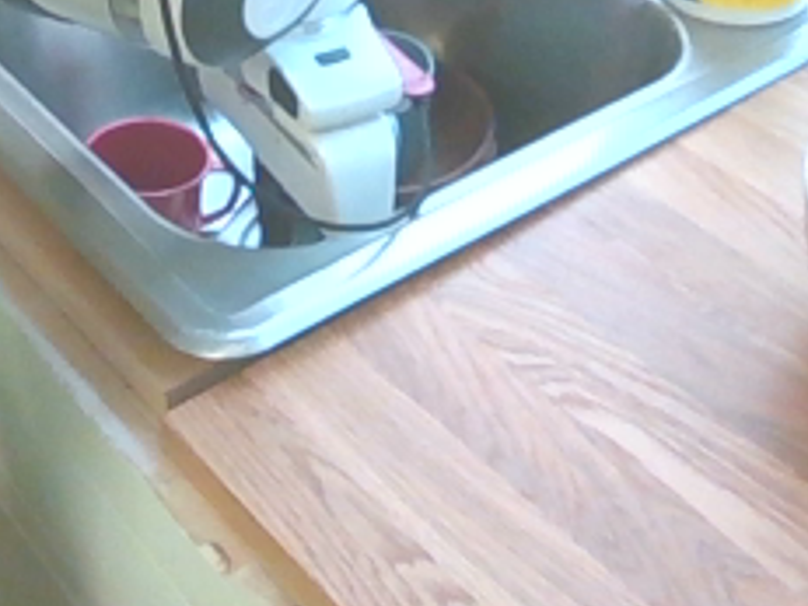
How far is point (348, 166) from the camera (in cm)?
77.4
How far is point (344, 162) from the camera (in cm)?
77.2
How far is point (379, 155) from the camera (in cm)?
78.2
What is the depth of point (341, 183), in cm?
77.6
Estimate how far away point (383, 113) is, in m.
0.786
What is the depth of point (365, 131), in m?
0.777
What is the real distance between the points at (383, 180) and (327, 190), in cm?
3.4
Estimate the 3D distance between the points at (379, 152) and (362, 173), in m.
0.015
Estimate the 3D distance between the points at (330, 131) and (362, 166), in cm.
2.7
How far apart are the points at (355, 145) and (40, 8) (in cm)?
18.7
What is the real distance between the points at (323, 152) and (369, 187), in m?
0.038
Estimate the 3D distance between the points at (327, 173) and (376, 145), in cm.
3.3
